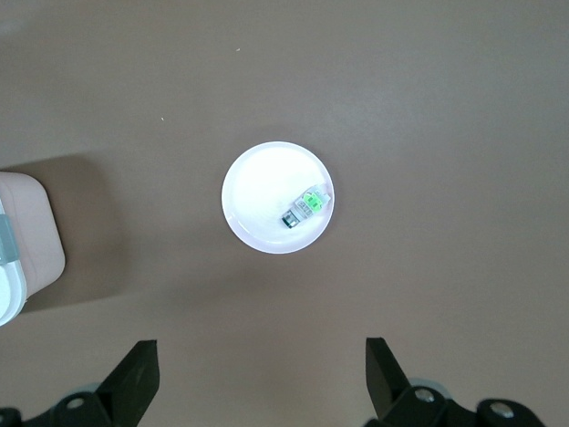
Input: Roughly how far is the pink plate at (256, 192) from the green switch at (306, 205) in the actual scene in millimeters? Return JSON.
Output: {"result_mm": 87}
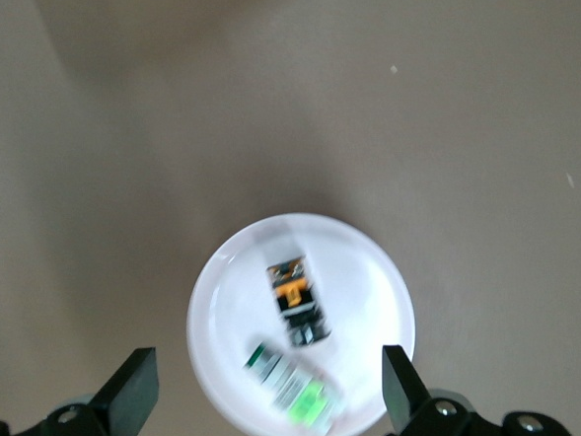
Input: Roughly how far is the spot at pixel (114, 392) from the spot at pixel (272, 20) in the actual scene in millimeters? Return JSON.
Output: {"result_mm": 326}
